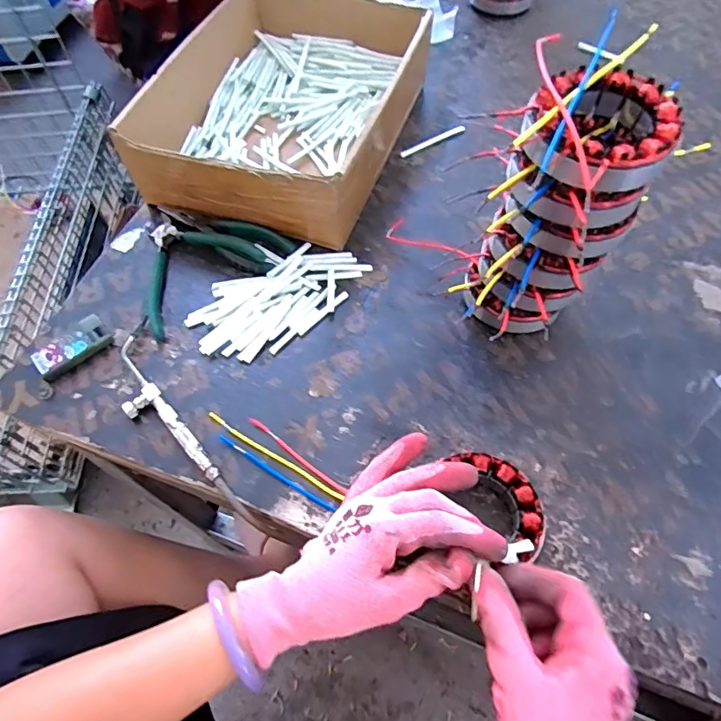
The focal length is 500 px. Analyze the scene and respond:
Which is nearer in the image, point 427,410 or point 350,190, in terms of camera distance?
point 427,410

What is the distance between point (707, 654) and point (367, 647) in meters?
0.598

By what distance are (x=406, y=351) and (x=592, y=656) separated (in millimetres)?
256

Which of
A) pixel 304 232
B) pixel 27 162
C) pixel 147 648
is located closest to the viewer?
pixel 147 648

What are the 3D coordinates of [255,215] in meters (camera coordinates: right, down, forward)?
(-0.106, -0.145, 0.501)

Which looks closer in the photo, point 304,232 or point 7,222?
point 304,232

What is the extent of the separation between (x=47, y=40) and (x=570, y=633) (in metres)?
1.284

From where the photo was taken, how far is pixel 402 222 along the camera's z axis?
51.0 cm

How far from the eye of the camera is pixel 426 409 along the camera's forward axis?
1.371ft

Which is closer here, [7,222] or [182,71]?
[182,71]

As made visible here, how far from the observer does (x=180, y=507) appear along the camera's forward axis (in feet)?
2.197

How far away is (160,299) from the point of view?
478mm

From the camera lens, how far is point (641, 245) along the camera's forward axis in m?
0.502

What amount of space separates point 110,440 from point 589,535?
1.238ft

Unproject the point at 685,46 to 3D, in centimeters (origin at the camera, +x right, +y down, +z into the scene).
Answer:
(42.1, -40.8, 67.8)

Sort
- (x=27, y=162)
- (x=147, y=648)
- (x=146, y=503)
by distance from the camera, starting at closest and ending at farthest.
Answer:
(x=147, y=648) → (x=146, y=503) → (x=27, y=162)

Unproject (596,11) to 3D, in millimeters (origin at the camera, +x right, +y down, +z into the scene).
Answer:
(338, -500, 744)

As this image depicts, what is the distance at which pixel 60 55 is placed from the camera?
3.285 ft

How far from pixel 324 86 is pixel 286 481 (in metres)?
0.492

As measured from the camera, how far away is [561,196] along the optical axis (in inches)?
12.71

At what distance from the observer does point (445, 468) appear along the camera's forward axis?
34.1 centimetres

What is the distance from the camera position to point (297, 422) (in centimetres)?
41.1

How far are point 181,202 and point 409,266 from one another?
247 millimetres
